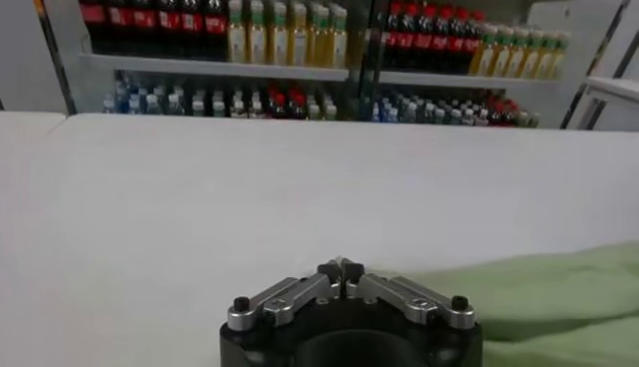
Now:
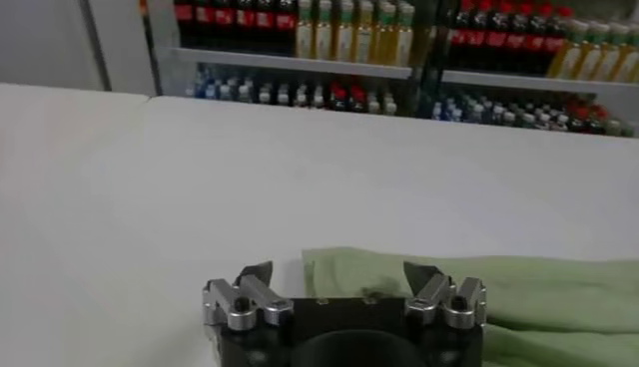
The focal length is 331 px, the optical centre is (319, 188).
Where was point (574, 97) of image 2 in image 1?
[489, 92]
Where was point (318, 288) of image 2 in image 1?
hidden
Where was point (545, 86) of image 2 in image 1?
[467, 83]
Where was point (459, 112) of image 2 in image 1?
[396, 111]
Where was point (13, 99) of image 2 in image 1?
out of view
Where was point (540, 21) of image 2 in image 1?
[459, 24]
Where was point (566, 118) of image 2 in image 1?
[486, 111]
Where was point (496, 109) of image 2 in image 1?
[428, 106]
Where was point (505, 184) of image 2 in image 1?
[474, 185]
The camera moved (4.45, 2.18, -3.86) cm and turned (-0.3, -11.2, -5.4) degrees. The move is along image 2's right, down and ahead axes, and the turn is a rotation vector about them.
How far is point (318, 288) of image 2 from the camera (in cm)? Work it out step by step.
Same point in image 1: hidden, so can't triangulate
Depth by eye ~ 27.2 cm
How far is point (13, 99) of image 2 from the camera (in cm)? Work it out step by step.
Same point in image 1: out of view, so can't triangulate
Depth by eye ~ 52.7 cm
